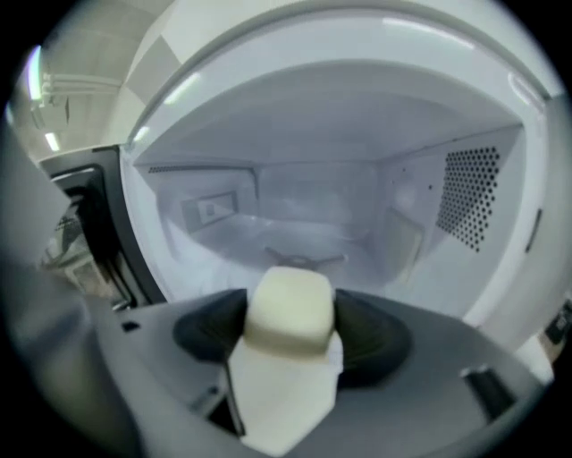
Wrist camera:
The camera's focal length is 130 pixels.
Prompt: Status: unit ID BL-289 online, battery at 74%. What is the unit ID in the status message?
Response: BL-289

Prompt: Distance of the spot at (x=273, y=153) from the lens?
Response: The camera sees the spot at (x=273, y=153) at a depth of 228 mm.

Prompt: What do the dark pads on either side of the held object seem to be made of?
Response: Rubber or soft plastic

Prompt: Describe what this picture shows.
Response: A gripper holds a pale object in front of an open, empty-looking microwave, seen through a wide-angle lens.

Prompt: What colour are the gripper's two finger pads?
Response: Black

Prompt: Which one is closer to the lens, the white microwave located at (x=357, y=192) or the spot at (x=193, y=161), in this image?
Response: Of the white microwave located at (x=357, y=192) and the spot at (x=193, y=161), the camera is closer to the spot at (x=193, y=161).

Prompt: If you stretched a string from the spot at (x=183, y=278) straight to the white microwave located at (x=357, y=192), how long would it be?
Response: The actual distance between the spot at (x=183, y=278) and the white microwave located at (x=357, y=192) is close to 354 mm.

